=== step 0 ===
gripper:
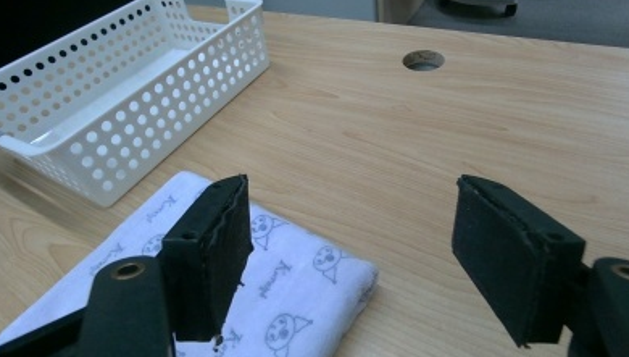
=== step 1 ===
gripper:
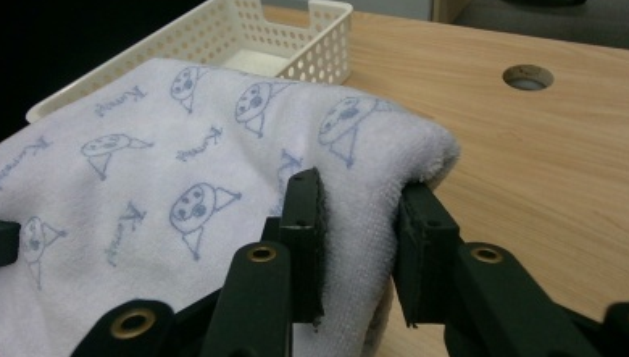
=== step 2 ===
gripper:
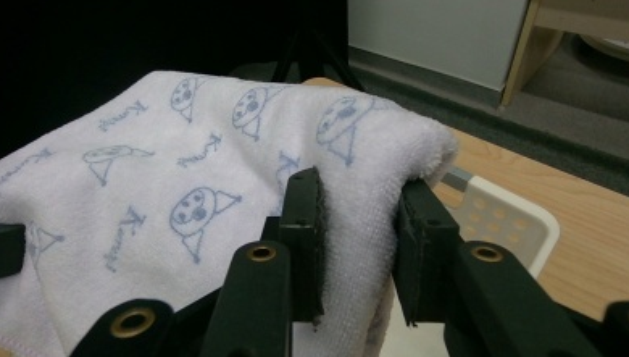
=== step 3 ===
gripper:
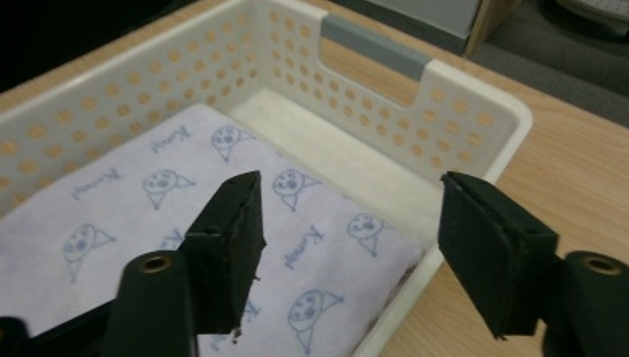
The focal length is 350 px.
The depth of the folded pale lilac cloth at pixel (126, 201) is 200 mm.
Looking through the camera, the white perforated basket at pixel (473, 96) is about 189 mm away.
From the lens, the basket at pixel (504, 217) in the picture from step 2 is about 246 mm away.
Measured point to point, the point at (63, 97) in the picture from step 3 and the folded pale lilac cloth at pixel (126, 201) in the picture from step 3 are 65 mm apart.
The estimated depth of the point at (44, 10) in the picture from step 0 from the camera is 1178 mm.
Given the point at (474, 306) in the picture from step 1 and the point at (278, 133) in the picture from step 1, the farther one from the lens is the point at (278, 133) in the picture from step 1.
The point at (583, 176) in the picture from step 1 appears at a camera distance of 278 mm.
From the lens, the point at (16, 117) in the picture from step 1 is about 1134 mm away.
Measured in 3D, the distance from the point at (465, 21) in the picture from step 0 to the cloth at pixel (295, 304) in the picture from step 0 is 1773 mm.
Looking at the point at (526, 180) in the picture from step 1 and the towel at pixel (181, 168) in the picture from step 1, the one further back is the point at (526, 180) in the picture from step 1.
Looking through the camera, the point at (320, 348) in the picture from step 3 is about 148 mm away.
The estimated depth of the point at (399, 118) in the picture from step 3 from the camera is 232 mm.
